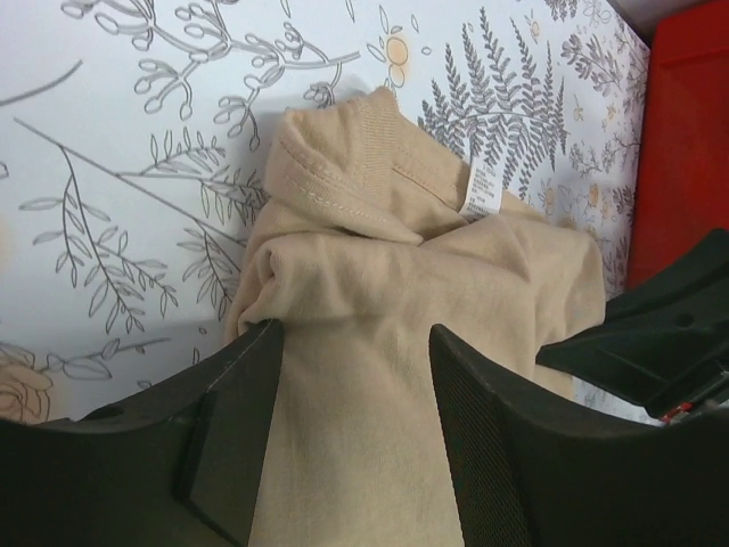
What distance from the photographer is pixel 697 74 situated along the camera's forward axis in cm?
35.6

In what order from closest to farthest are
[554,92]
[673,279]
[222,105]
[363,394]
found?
[222,105] → [363,394] → [673,279] → [554,92]

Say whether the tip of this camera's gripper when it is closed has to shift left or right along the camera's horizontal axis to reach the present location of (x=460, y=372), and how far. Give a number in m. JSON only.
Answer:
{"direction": "right", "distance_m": 0.025}

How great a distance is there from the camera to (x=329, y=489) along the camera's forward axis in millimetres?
153

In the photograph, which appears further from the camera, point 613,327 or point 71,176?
point 613,327

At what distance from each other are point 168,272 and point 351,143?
75mm

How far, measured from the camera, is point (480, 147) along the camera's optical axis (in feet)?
0.76

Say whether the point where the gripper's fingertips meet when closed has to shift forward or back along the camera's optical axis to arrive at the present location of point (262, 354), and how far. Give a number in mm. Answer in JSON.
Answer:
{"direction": "back", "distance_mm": 25}

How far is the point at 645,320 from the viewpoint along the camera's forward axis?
0.802 feet

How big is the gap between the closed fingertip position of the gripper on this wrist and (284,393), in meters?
0.03

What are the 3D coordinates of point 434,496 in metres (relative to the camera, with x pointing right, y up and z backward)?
(0.032, -0.088, -0.178)

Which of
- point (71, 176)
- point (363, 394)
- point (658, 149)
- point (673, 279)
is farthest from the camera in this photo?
point (658, 149)

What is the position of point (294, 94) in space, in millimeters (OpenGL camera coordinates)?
(-21, 64, -156)

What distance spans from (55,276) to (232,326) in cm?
5.1

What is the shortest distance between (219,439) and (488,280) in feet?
0.43

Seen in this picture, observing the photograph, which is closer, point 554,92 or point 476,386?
point 476,386

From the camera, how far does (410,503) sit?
0.563 ft

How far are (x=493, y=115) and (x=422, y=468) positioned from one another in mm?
180

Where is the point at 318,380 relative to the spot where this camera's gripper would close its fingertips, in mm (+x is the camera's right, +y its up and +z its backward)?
(-11, -17, -5)

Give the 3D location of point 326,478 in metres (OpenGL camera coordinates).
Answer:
(-0.010, -0.069, -0.153)

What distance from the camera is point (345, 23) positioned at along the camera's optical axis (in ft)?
0.55

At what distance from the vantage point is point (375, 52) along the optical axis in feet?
0.59

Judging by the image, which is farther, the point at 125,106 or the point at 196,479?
the point at 125,106

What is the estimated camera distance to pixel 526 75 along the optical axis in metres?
0.26

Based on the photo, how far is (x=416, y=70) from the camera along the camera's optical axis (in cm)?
19.6

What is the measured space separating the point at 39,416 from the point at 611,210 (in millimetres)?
394

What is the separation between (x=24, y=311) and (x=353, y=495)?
0.12 m
